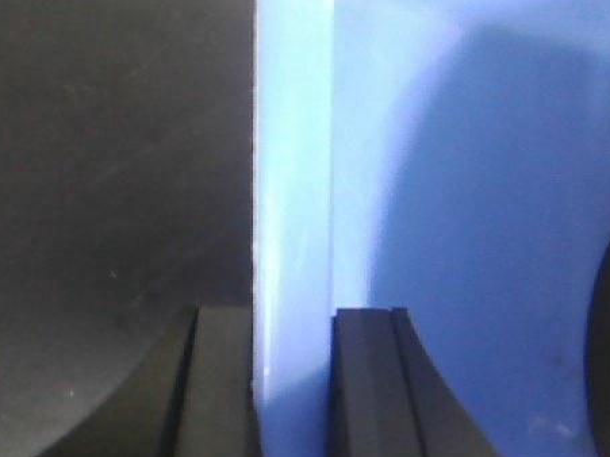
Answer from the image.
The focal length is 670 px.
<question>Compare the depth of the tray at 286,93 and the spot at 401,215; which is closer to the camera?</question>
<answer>The tray at 286,93 is nearer the lens.</answer>
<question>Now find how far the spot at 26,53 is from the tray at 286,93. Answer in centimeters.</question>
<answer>Around 29.3 centimetres.</answer>
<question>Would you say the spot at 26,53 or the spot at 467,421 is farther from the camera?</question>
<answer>The spot at 26,53, I'd say.</answer>
